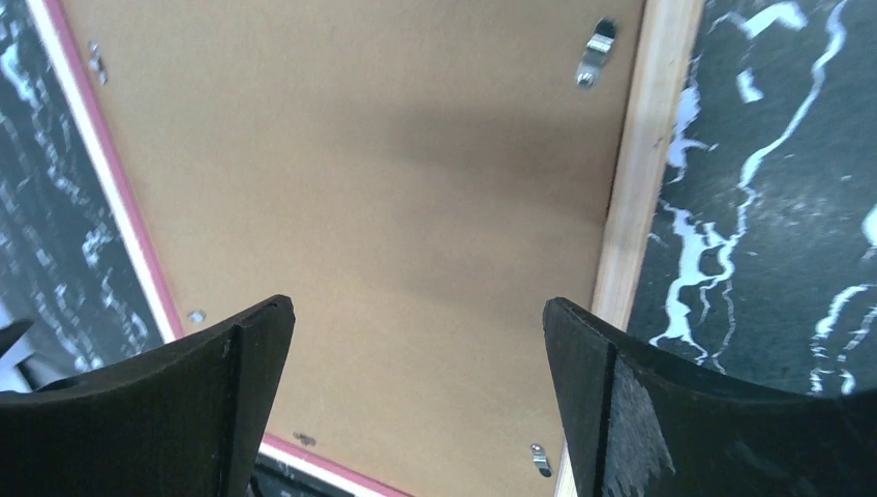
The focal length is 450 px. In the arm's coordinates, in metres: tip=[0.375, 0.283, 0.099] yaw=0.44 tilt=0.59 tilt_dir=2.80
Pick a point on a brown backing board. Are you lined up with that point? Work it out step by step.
Brown backing board: at (369, 145)
Spot straight below the gripper: (493, 221)
Error right in the image ≈ -0.065 m
Error up in the image ≈ 0.031 m
Image right, in the arm's axes = (cos(yaw), sin(yaw)) = (cos(0.44), sin(0.44)) = (0.905, 0.426)
Image up, in the arm's axes = (-sin(yaw), cos(yaw)) = (-0.426, 0.905)
Move = error right × image right + error up × image up = -0.065 × (0.905, 0.426) + 0.031 × (-0.426, 0.905) = (-0.072, 0.000) m
Target = tip + move = (0.375, 0.283) + (-0.072, 0.000) = (0.303, 0.283) m
Length of the move = √((-0.072)² + 0.000²) = 0.072 m
Lined up (within 0.02 m)? 0.072 ≥ 0.02, so no
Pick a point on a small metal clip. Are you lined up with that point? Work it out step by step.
Small metal clip: at (601, 41)
Spot straight below the gripper: (493, 221)
Error right in the image ≈ 0.038 m
Error up in the image ≈ 0.078 m
Image right, in the arm's axes = (cos(yaw), sin(yaw)) = (cos(0.44), sin(0.44)) = (0.905, 0.426)
Image up, in the arm's axes = (-sin(yaw), cos(yaw)) = (-0.426, 0.905)
Move = error right × image right + error up × image up = 0.038 × (0.905, 0.426) + 0.078 × (-0.426, 0.905) = (0.001, 0.087) m
Target = tip + move = (0.375, 0.283) + (0.001, 0.087) = (0.376, 0.370) m
Length of the move = √(0.001² + 0.087²) = 0.087 m
Lined up (within 0.02 m)? 0.087 ≥ 0.02, so no
